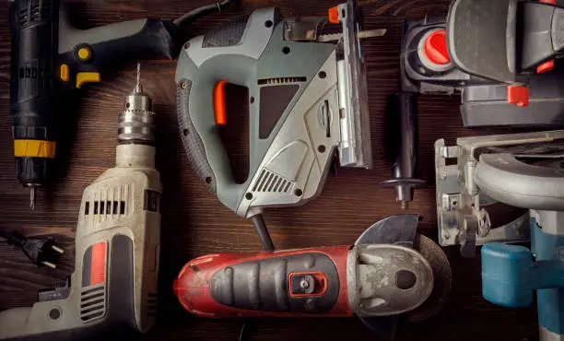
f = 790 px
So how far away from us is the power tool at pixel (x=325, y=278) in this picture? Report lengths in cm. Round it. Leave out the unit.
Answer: 78
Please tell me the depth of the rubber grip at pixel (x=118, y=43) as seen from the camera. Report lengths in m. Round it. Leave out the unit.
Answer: 0.86
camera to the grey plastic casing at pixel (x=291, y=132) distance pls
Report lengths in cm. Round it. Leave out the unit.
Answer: 82
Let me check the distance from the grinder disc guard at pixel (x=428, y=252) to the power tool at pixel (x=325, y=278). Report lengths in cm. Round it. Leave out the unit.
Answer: 12
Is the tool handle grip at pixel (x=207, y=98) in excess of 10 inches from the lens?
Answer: Yes.
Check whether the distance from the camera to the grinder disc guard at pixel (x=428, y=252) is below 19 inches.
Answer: No.
